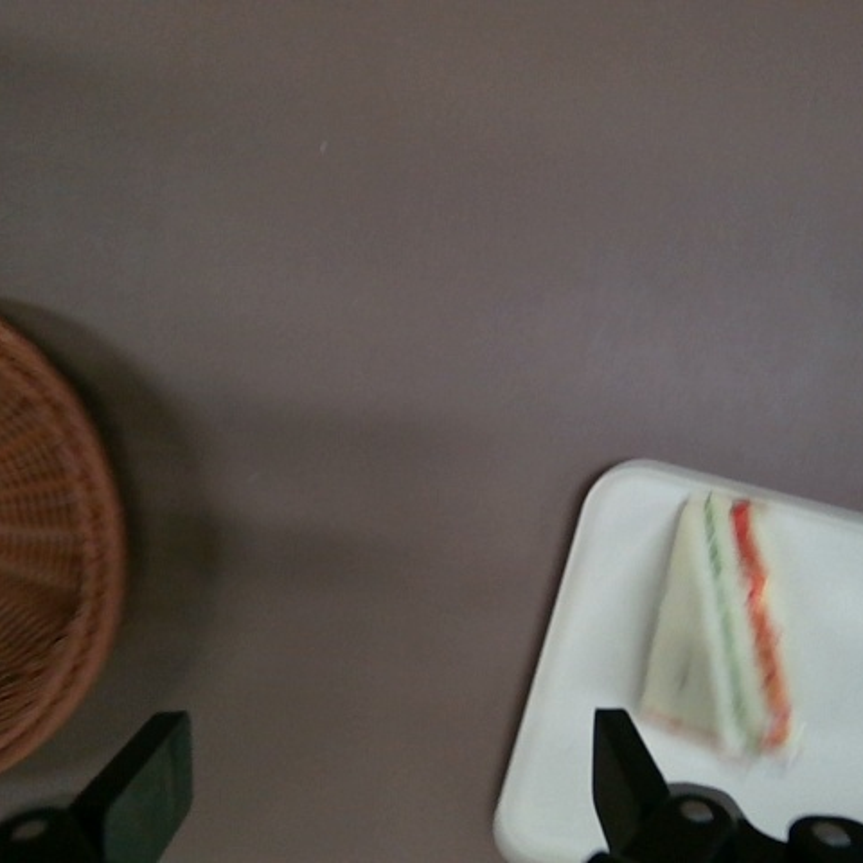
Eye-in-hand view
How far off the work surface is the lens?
~16.6 inches.
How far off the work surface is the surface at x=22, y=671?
~0.8 inches.
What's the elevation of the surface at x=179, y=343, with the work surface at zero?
~0.0 inches.
